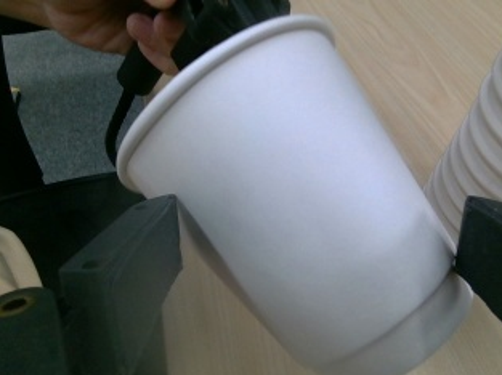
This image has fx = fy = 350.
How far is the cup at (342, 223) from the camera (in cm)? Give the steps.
Actual size ≈ 9.8 cm
Edges: (188, 66), (449, 333)
Apparent size = √((449 − 188)² + (333 − 66)²) = 373 px
Depth = focal length × actual size / apparent size = 350 × 9.8 / 373 = 9.2 cm
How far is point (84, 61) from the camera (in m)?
1.388
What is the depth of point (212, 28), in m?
0.133
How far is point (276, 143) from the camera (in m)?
0.095
